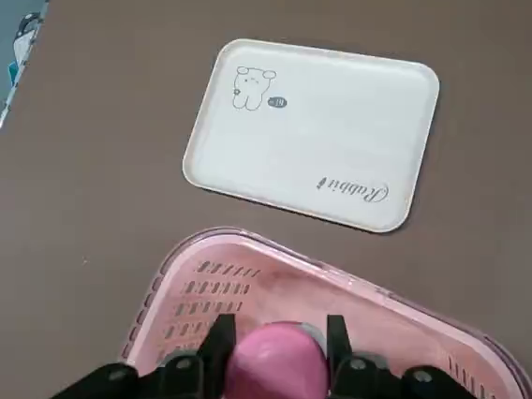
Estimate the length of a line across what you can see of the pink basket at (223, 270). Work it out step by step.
Real span: about 27.5 cm
Edge pixels: (147, 295), (506, 351)
Span in the image = sqrt((506 - 147)^2 + (351 - 295)^2) = 363 px
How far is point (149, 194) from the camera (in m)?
0.515
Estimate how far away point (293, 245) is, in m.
0.459
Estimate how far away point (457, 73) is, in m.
0.454
